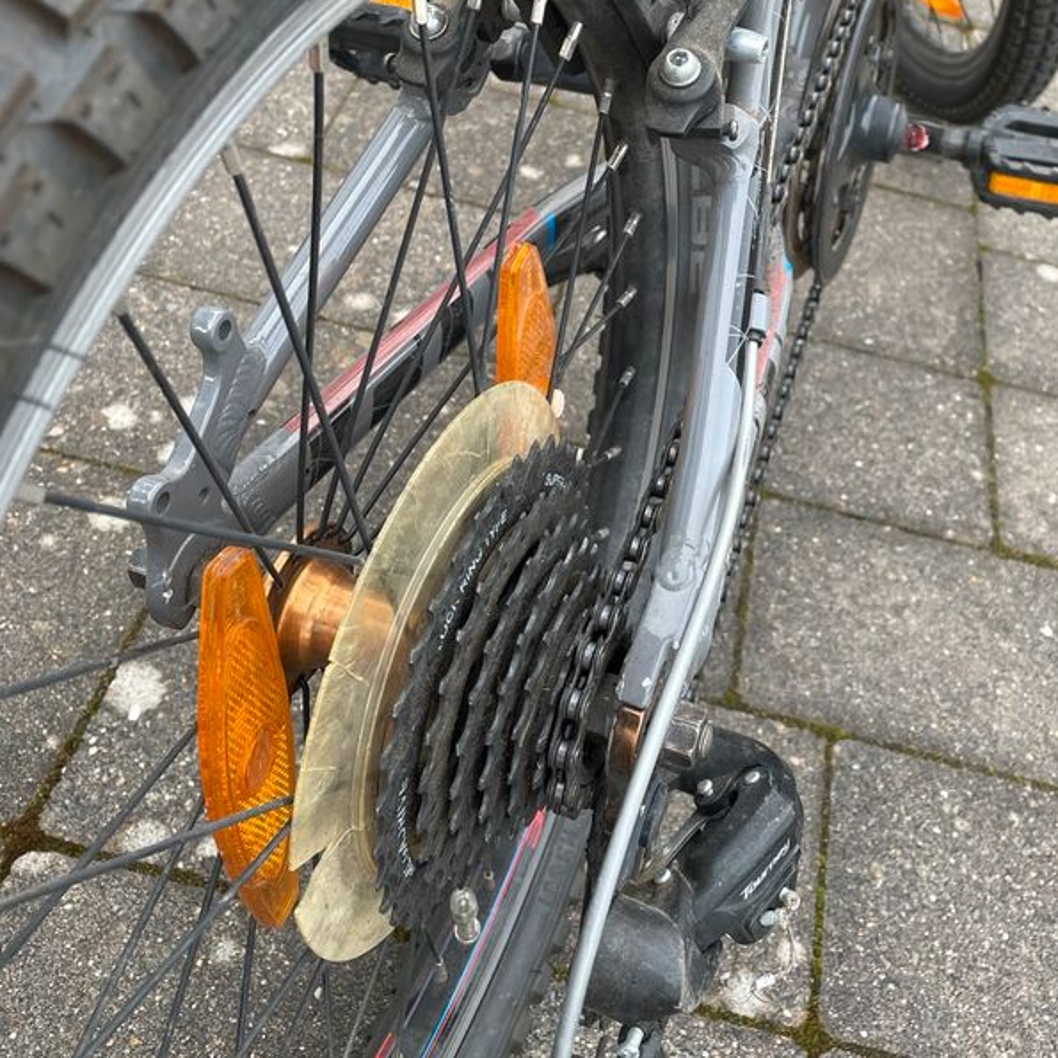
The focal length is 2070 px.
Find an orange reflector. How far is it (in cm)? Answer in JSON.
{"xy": [246, 731], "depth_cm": 50.8}
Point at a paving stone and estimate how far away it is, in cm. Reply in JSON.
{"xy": [978, 927], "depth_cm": 76.4}
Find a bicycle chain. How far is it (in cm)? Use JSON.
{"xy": [543, 623], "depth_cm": 55.9}
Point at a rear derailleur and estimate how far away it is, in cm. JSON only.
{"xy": [694, 888], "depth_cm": 66.6}
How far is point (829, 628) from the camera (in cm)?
87.3
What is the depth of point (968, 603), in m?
0.899
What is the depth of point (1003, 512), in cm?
95.1
